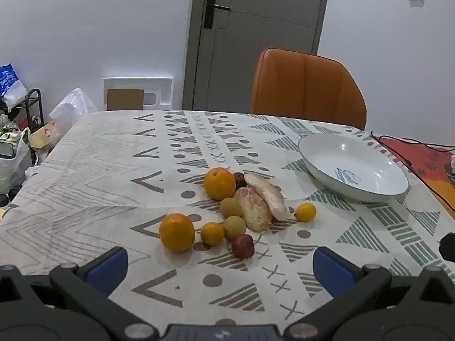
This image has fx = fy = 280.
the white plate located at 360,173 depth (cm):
47.4
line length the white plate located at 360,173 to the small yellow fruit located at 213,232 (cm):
33.0
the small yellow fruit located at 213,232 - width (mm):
25
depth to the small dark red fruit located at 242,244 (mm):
276
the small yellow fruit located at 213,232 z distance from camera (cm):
28.6
